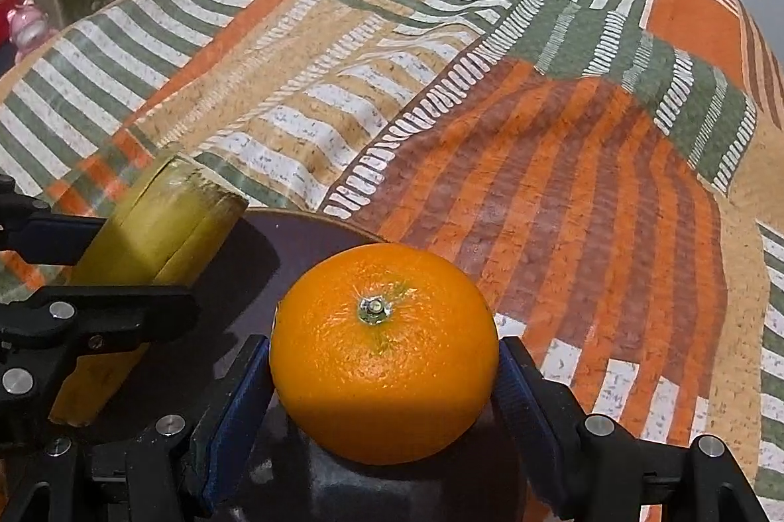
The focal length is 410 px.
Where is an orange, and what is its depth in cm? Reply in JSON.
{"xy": [384, 351], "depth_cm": 9.2}
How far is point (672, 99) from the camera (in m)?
0.22
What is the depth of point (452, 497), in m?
0.11
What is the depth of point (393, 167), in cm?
19.1
